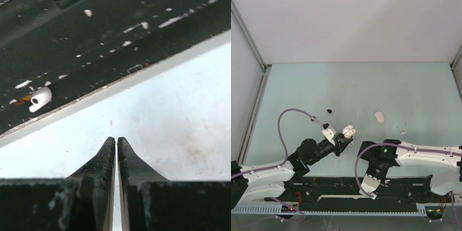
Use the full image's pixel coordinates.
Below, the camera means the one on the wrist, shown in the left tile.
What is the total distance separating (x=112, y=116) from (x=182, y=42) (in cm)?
8.4

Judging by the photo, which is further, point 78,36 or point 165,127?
point 165,127

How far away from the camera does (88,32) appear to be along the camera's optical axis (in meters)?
0.149

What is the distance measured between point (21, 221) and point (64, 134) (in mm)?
175

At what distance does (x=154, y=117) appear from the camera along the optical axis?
20.1 centimetres

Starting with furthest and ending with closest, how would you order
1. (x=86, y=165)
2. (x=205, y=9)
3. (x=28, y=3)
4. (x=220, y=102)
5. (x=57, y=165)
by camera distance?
(x=57, y=165), (x=220, y=102), (x=205, y=9), (x=28, y=3), (x=86, y=165)

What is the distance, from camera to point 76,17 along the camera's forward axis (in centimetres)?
14.2

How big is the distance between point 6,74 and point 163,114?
13.4cm

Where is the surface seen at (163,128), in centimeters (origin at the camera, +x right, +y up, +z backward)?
(4.6, -1.3, -21.0)

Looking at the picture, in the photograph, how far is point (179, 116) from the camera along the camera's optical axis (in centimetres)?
20.3

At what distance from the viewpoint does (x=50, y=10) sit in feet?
0.452

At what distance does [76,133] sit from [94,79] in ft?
0.175

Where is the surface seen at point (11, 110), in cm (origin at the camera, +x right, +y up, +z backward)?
(-9.2, 0.5, -19.3)

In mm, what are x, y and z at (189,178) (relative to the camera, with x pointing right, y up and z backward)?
(88, -75, -260)

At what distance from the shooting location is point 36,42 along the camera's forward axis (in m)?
0.149

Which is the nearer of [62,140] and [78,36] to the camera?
[78,36]

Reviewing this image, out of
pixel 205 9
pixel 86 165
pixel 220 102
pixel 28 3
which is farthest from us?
pixel 220 102

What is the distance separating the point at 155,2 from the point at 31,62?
0.095 metres

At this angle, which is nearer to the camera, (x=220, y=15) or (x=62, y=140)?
(x=220, y=15)

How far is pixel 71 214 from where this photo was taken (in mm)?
32

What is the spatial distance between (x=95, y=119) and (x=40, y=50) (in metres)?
0.075

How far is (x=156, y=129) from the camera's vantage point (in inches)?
8.24

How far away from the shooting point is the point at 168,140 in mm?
219
